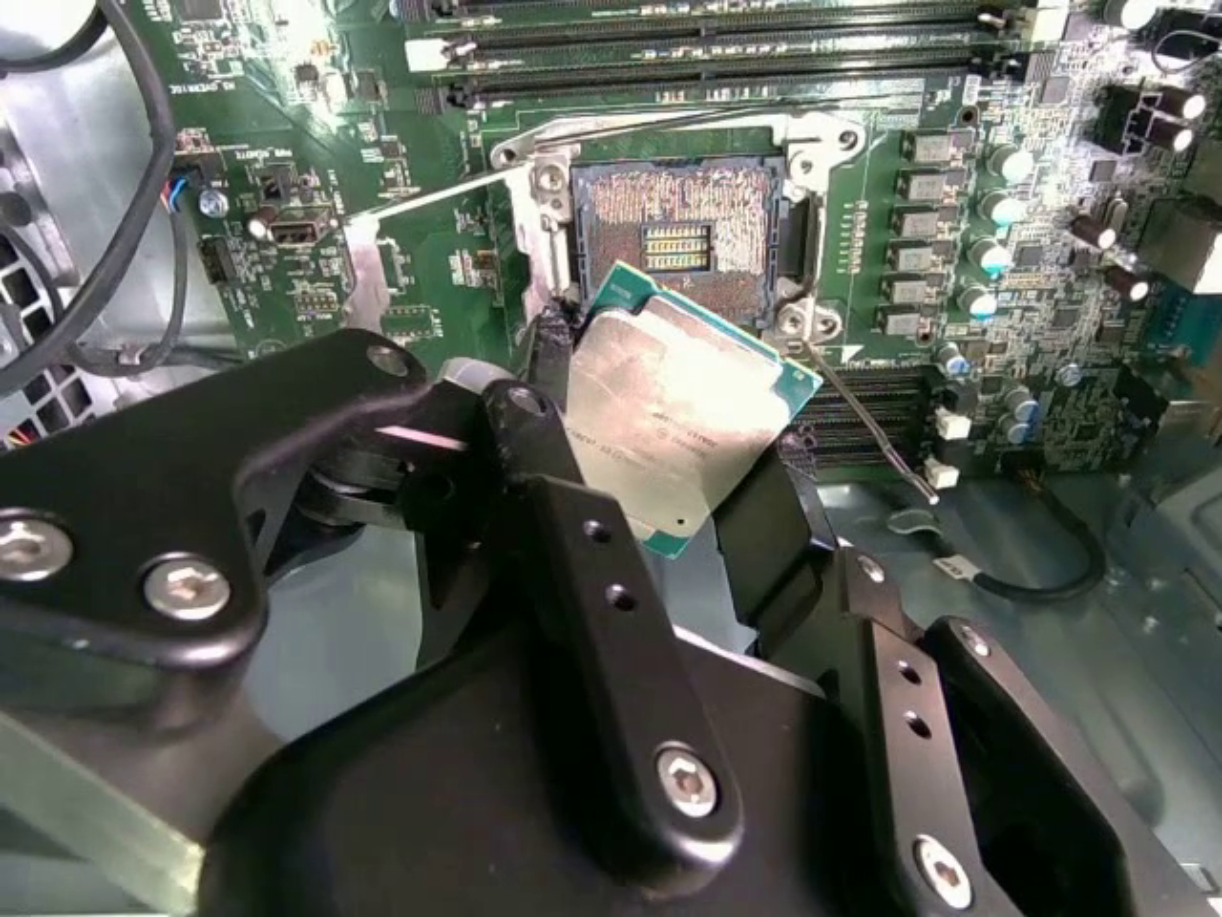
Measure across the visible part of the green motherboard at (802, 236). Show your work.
Actual size: about 27.8 cm
Edge pixels: (201, 236), (1142, 236)
Size in pixels = 1142 - 201 = 941 px
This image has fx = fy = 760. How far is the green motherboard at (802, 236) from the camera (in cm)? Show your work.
Distance from the camera = focal length * actual size / size in pixels = 760 * 27.8 / 941 = 22.5 cm
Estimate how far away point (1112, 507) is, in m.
0.254
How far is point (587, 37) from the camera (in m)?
0.190
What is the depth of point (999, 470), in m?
0.270
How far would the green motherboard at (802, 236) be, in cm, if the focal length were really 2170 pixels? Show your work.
Distance from the camera = focal length * actual size / size in pixels = 2170 * 27.8 / 941 = 64.1 cm
